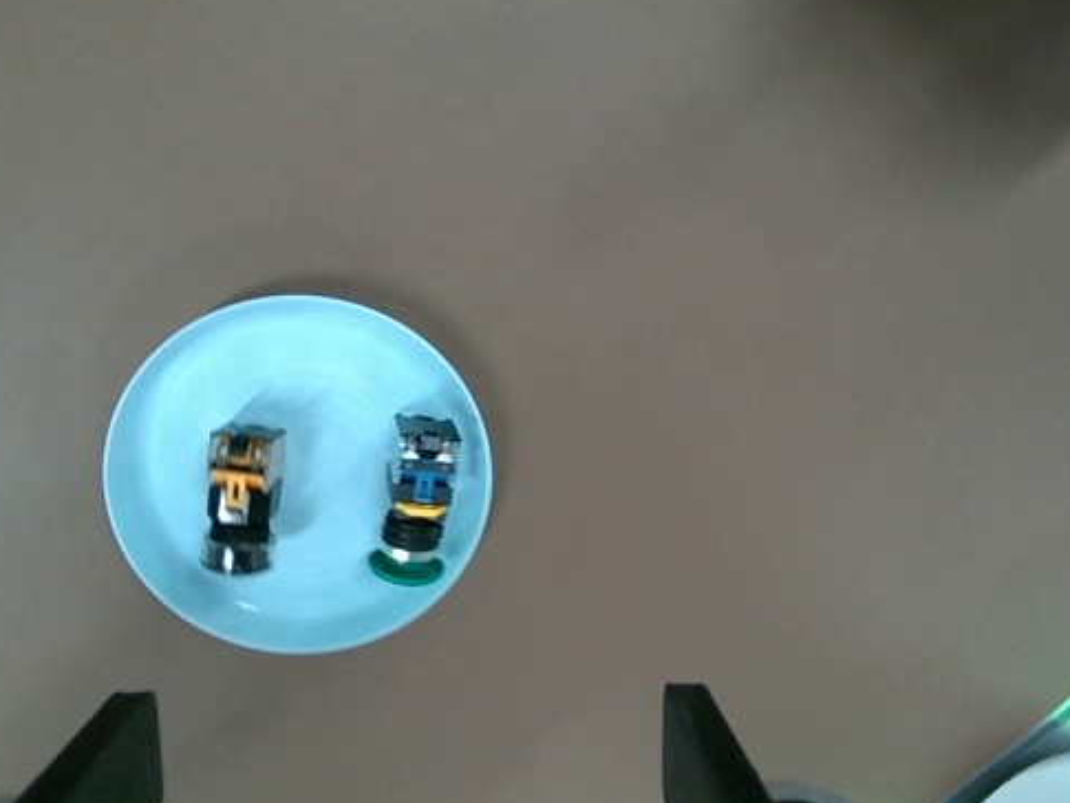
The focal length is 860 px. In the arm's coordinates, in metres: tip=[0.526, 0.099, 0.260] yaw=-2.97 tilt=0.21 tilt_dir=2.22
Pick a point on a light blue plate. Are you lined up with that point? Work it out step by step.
Light blue plate: at (323, 369)
Where the gripper would land: (394, 366)
Offset right in the image ≈ -0.035 m
Offset up in the image ≈ 0.000 m
Image right, in the arm's axes = (cos(yaw), sin(yaw)) = (cos(-2.97), sin(-2.97)) = (-0.985, -0.171)
Image up, in the arm's axes = (-sin(yaw), cos(yaw)) = (0.171, -0.985)
Move = offset right · image right + offset up · image up = -0.035 · (-0.985, -0.171) + 0.000 · (0.171, -0.985) = (0.034, 0.006) m
Goal = tip + move = (0.526, 0.099) + (0.034, 0.006) = (0.560, 0.105) m
Length of the move = √(0.034² + 0.006²) = 0.035 m
Lined up (within 0.02 m)? 0.035 ≥ 0.02, so no
